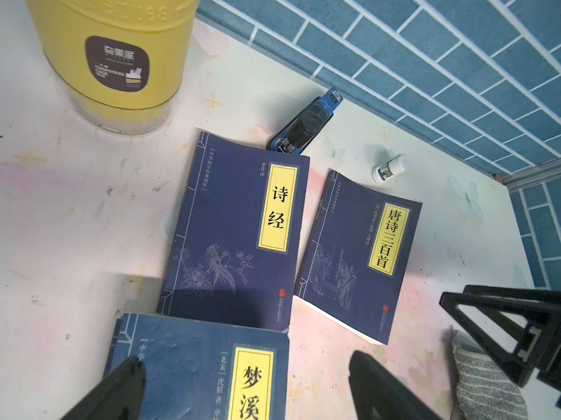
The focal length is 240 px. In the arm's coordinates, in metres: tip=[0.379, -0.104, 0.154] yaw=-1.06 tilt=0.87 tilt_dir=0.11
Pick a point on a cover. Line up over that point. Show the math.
Cover: at (215, 368)
Spot straight below the gripper: (192, 333)
Gap right in the image ≈ 0.018 m
Gap up in the image ≈ -0.023 m
Image right, in the arm's axes = (cos(yaw), sin(yaw)) = (cos(-1.06), sin(-1.06)) = (0.489, -0.872)
Image up, in the arm's axes = (-sin(yaw), cos(yaw)) = (0.872, 0.489)
Move = gap right × image right + gap up × image up = 0.018 × (0.489, -0.872) + (-0.023) × (0.872, 0.489) = (-0.011, -0.027) m
Goal = tip + move = (0.379, -0.104) + (-0.011, -0.027) = (0.368, -0.131) m
Length of the move = √((-0.011)² + (-0.027)²) = 0.029 m
Lined up before the move (within 0.02 m)? 0.029 ≥ 0.02, so no
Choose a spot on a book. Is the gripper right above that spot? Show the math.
Book: at (356, 258)
Spot straight below the gripper: (192, 333)
Gap right in the image ≈ 0.212 m
Gap up in the image ≈ 0.072 m
Image right, in the arm's axes = (cos(yaw), sin(yaw)) = (cos(-1.06), sin(-1.06)) = (0.489, -0.872)
Image up, in the arm's axes = (-sin(yaw), cos(yaw)) = (0.872, 0.489)
Move = gap right × image right + gap up × image up = 0.212 × (0.489, -0.872) + 0.072 × (0.872, 0.489) = (0.166, -0.150) m
Goal = tip + move = (0.379, -0.104) + (0.166, -0.150) = (0.545, -0.254) m
Length of the move = √(0.166² + (-0.150)²) = 0.224 m
Lined up (within 0.02 m)? 0.224 ≥ 0.02, so no
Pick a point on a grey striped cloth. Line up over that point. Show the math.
Grey striped cloth: at (489, 396)
Spot straight below the gripper: (192, 333)
Gap right in the image ≈ 0.392 m
Gap up in the image ≈ -0.087 m
Image right, in the arm's axes = (cos(yaw), sin(yaw)) = (cos(-1.06), sin(-1.06)) = (0.489, -0.872)
Image up, in the arm's axes = (-sin(yaw), cos(yaw)) = (0.872, 0.489)
Move = gap right × image right + gap up × image up = 0.392 × (0.489, -0.872) + (-0.087) × (0.872, 0.489) = (0.116, -0.384) m
Goal = tip + move = (0.379, -0.104) + (0.116, -0.384) = (0.495, -0.488) m
Length of the move = √(0.116² + (-0.384)²) = 0.401 m
Lined up before the move (within 0.02 m)? 0.401 ≥ 0.02, so no
